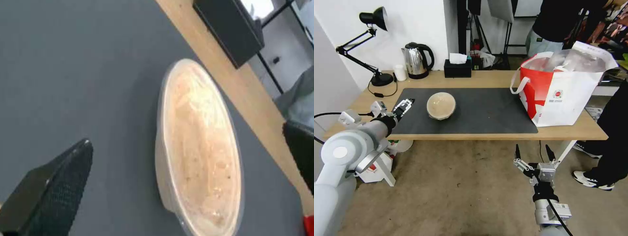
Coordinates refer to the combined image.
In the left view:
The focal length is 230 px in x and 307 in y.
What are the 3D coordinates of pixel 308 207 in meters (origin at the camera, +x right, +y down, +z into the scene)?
(0.465, 0.205, 0.685)

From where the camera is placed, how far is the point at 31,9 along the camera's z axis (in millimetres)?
264

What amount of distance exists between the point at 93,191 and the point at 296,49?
2.844 m

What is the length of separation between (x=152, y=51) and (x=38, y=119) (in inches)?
8.69

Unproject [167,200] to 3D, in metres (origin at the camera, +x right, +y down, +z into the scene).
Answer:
(0.013, 0.075, 0.280)

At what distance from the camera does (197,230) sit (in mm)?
237

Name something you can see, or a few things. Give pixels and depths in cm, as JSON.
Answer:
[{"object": "bowl", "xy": [199, 152], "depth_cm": 34.5}]

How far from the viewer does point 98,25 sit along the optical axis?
12.96 inches

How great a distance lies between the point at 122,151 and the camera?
0.282 metres

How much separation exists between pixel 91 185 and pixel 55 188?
15.8 centimetres

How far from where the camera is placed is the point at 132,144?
0.296 metres

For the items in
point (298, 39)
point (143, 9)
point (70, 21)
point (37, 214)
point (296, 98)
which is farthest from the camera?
point (298, 39)

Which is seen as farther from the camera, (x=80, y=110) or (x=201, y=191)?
(x=201, y=191)

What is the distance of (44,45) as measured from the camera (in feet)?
0.850

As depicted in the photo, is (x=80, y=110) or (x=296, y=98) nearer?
(x=80, y=110)

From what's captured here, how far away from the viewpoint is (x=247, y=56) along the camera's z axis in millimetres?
636

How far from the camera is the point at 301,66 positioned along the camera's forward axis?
2.537 m

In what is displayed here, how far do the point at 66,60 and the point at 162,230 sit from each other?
190 mm
